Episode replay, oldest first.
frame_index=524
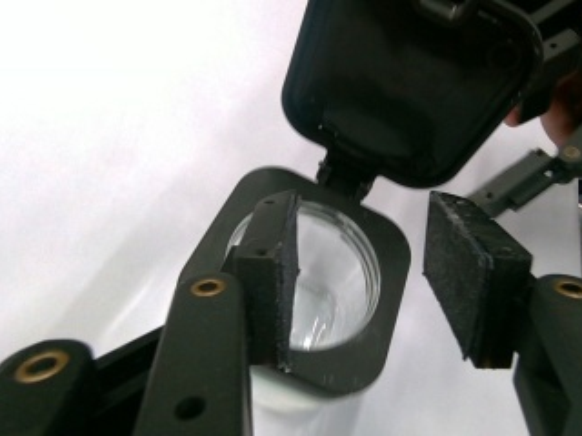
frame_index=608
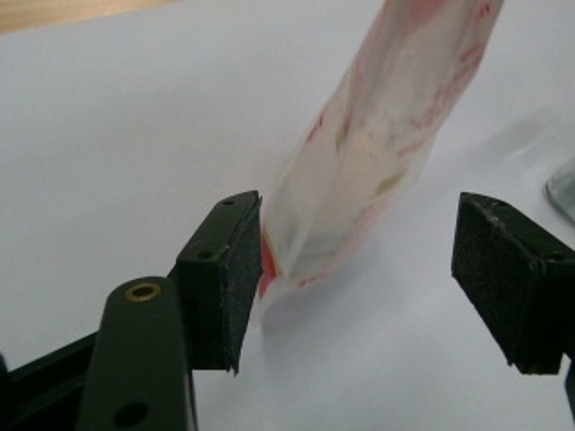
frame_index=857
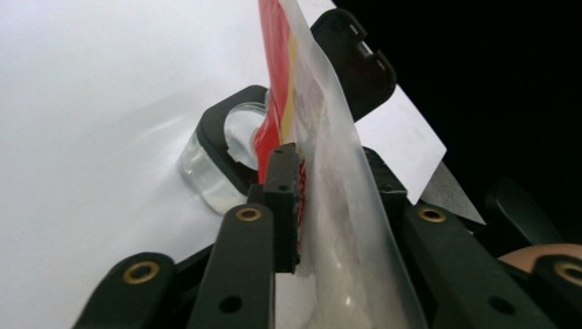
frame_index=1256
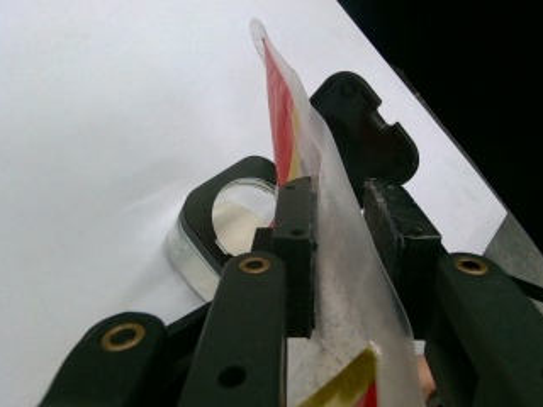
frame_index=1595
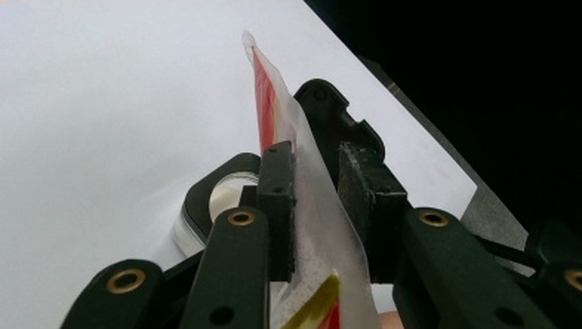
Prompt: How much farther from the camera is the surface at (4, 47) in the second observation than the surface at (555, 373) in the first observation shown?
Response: 188 mm.

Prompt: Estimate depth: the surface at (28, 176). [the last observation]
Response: Around 248 mm.

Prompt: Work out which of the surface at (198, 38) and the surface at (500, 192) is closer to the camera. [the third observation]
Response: The surface at (198, 38).

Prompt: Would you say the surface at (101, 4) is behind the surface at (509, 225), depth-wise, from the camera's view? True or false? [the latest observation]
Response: False.

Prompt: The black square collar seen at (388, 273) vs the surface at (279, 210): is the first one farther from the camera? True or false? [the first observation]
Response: True.

